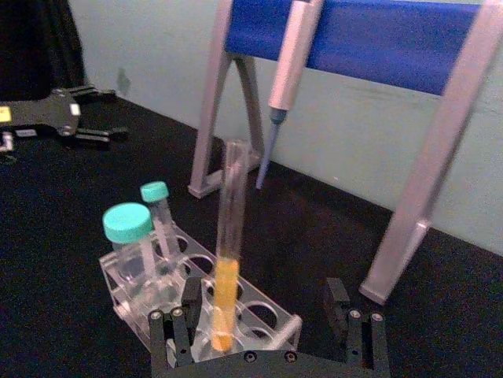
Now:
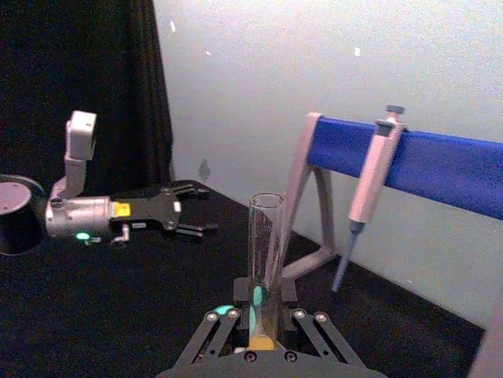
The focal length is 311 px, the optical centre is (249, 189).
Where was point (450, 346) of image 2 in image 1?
[367, 233]
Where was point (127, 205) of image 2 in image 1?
[7, 108]
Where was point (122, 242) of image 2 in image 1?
[6, 153]
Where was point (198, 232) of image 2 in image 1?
[104, 137]
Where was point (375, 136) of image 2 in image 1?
[295, 2]
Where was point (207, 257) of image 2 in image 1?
[125, 171]
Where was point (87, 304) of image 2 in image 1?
out of view
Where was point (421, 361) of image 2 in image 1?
[340, 247]
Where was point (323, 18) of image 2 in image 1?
out of view
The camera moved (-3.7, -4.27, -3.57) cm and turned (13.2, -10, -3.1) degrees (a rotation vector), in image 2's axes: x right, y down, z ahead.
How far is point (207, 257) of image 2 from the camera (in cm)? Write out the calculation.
In image 1: (125, 171)
Lens distortion: small
With the camera's turn undone = (125, 171) rotated by (-13.2, 10, 3.1) degrees = (183, 237)
Disparity in x = 183 - 207 = -24 px
Pixels from centre = 183 - 249 = -66 px
Depth = (focal length · move right - pixels from centre · move ahead) / disparity = (311 · (-3.7) - (-66) · (-3.57)) / (-24) = (-1150.7 - 235.62) / (-24) = -1386.32 / (-24) = 57.8 cm
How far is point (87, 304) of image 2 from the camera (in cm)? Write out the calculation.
In image 1: out of view, so can't triangulate
Estimated depth ≈ 45.6 cm
